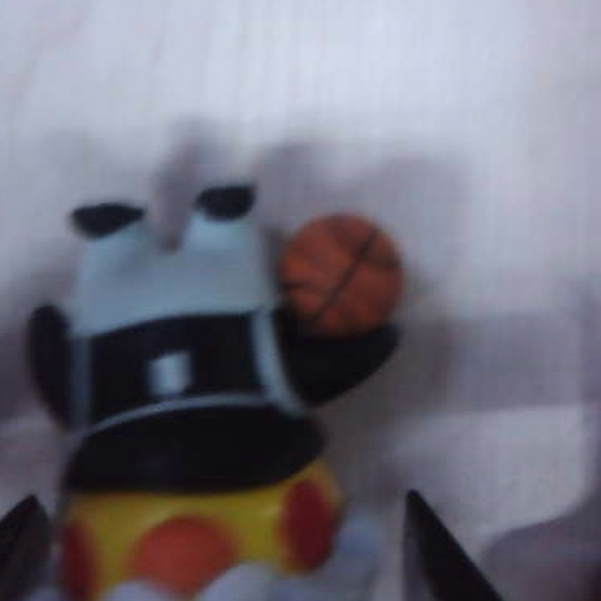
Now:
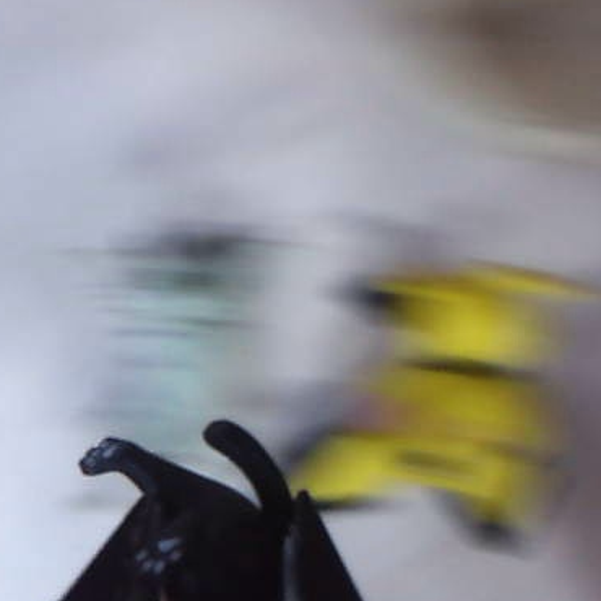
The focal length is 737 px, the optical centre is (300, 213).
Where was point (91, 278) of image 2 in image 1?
[573, 429]
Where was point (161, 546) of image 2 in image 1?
on the gripper
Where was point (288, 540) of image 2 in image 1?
on the gripper
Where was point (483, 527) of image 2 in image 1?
out of view
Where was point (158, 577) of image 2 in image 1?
on the gripper
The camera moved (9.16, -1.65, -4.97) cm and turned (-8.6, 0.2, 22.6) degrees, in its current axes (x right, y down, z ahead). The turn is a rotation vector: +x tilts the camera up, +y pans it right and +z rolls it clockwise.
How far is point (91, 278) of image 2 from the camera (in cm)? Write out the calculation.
Match in image 1: (573, 429)
Lens distortion: small
Corrected for the turn = (573, 429) rotated by (8.6, -0.2, -22.6) degrees = (604, 199)
Shift in x = 604 - 91 = 513 px
Pixels from centre = 604 - 300 = 304 px
Depth = (focal length * move right - pixels from centre * move ahead) / shift = (737 * 9.16 - 304 * (-4.97)) / 513 = (6750.92 - (-1510.88)) / 513 = 8261.8 / 513 = 16.1 cm
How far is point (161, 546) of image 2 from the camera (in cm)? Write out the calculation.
Match in image 1: it moves with the camera, so can't triangulate
Depth ≈ 8.9 cm
